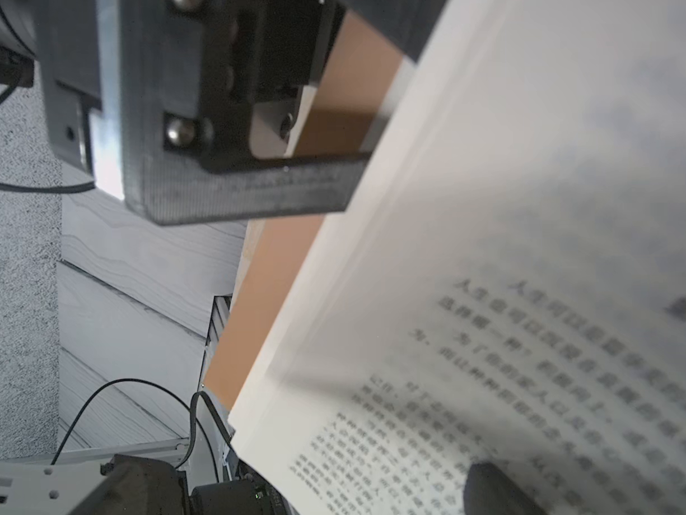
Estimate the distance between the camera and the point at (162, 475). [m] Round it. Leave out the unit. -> 0.28
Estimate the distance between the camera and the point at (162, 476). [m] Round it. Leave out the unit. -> 0.28
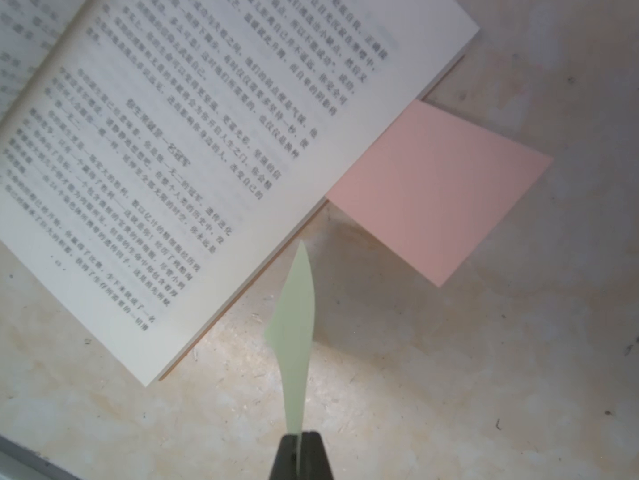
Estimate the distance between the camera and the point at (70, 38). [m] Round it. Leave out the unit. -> 0.13
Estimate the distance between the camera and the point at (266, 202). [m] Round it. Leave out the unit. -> 0.14
